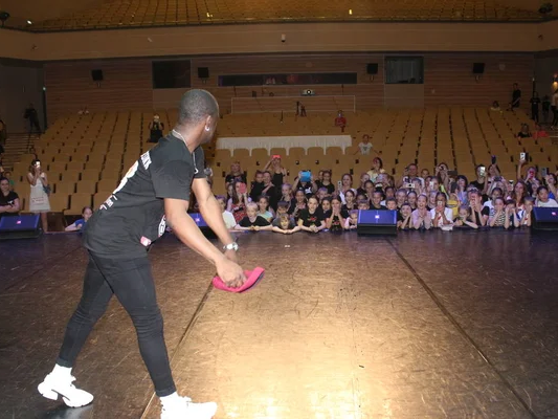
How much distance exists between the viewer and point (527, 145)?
42.9ft

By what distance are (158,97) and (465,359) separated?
18.5 meters

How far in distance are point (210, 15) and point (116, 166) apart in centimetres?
866

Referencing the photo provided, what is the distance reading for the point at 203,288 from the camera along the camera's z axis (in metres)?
5.53

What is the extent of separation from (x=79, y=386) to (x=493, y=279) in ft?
12.8

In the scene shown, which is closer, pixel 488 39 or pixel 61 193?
pixel 61 193

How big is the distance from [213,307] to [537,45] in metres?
16.8

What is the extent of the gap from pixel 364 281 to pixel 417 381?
2332mm

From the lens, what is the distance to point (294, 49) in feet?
60.4

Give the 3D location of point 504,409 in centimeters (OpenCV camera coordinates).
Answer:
(113, 100, 300)

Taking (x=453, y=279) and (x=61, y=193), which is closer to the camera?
(x=453, y=279)

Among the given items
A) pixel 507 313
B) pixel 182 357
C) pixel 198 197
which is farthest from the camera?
pixel 507 313

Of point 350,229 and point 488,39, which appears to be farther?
point 488,39

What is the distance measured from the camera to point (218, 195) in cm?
967

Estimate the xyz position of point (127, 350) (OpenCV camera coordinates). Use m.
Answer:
(-1.00, 0.93, 3.96)

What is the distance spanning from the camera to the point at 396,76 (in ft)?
67.0

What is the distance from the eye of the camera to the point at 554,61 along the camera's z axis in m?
20.1

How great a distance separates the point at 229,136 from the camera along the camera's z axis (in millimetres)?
14131

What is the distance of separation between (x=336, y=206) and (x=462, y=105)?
43.9 feet

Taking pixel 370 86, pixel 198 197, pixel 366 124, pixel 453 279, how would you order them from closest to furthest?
pixel 198 197, pixel 453 279, pixel 366 124, pixel 370 86

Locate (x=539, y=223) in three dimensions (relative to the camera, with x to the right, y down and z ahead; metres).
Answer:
(3.70, 0.20, 8.45)

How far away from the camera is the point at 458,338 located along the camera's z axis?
4037mm

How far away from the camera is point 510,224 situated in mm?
8899
